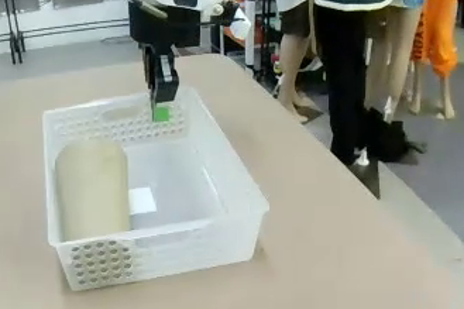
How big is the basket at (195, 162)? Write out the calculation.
Real span: about 21.2 cm
Opposite edges: (46, 204), (246, 168)
Apparent span = sqrt((246 - 46)^2 + (204 - 168)^2) = 203 px
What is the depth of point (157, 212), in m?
0.615
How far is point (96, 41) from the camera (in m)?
3.858
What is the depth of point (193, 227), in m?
0.471
